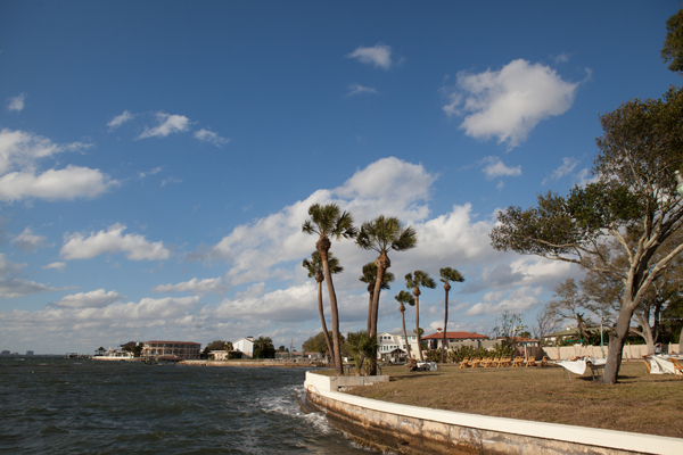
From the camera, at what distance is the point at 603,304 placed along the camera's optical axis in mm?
37344

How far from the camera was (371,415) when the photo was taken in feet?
40.0

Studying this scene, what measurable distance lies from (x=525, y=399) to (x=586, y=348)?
95.3 feet

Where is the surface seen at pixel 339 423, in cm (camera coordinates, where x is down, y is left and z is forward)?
(721, 6, 1450)

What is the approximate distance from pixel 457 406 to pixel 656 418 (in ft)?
14.3

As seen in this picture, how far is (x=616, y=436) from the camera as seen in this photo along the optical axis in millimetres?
6566

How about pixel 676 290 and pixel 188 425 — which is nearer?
pixel 188 425

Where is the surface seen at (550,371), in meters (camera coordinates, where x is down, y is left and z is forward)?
(7.63, -11.07, 20.92)

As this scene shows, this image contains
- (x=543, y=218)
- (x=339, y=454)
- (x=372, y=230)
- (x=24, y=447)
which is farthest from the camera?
(x=372, y=230)

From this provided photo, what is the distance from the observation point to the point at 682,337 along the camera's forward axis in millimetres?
23234

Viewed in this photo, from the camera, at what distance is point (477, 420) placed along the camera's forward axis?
28.4 feet

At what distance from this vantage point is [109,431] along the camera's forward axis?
16.0 m

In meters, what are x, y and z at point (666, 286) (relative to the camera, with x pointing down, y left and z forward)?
(4.96, -27.47, 33.38)

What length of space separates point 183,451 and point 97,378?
151 feet

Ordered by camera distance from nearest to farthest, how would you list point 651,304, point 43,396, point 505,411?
point 505,411, point 43,396, point 651,304

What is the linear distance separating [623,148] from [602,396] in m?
9.35

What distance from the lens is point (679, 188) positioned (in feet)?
44.0

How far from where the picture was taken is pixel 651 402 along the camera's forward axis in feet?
30.2

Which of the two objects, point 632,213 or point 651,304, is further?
point 651,304

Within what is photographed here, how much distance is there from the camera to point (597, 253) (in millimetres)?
15398

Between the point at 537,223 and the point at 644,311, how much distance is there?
85.2ft

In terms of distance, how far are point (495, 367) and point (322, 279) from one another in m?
16.6

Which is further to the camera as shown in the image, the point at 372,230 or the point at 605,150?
the point at 372,230
